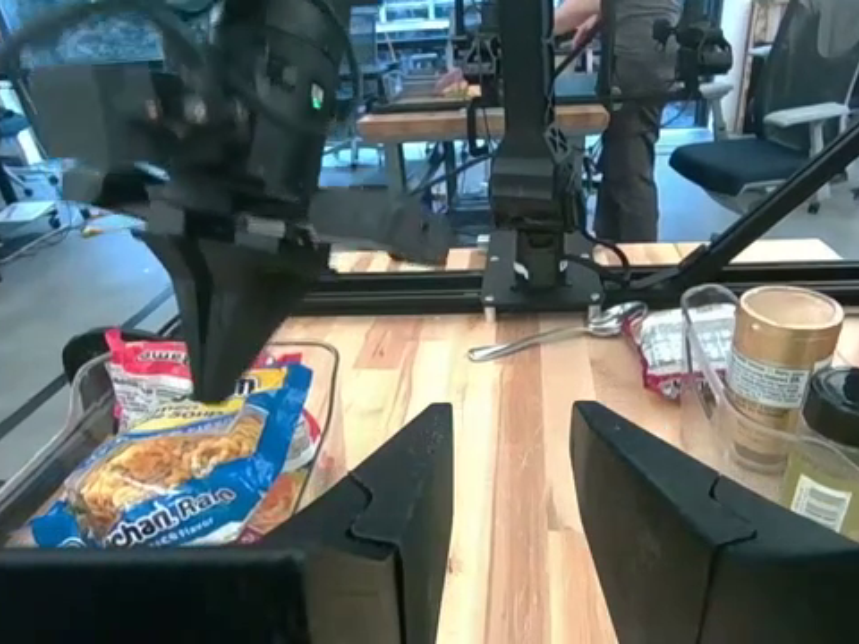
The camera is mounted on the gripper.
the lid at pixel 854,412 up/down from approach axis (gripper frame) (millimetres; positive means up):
-78
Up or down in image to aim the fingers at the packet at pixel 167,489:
down
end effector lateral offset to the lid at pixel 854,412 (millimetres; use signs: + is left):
-177
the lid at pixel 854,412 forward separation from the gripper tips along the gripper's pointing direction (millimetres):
151
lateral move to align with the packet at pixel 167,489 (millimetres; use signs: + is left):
145
